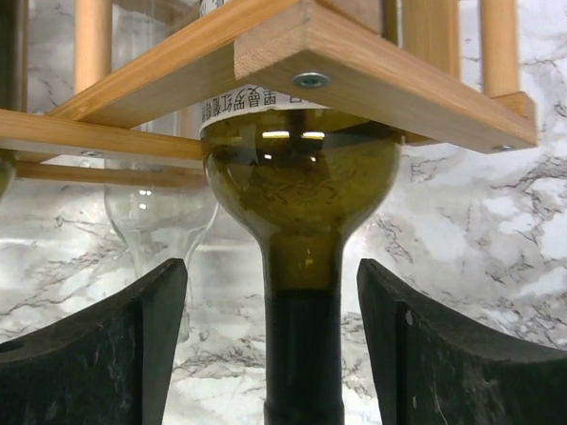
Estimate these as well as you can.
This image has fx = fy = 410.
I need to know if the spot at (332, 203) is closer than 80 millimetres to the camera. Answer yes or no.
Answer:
no
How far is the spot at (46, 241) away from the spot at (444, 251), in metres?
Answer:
About 0.296 metres, straight-line.
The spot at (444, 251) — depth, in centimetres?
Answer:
Around 30.5 centimetres.
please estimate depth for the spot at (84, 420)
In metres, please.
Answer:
The depth is 0.074 metres.
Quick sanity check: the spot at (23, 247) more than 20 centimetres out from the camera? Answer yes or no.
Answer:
yes
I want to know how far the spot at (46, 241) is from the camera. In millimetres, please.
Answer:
About 307 millimetres from the camera.
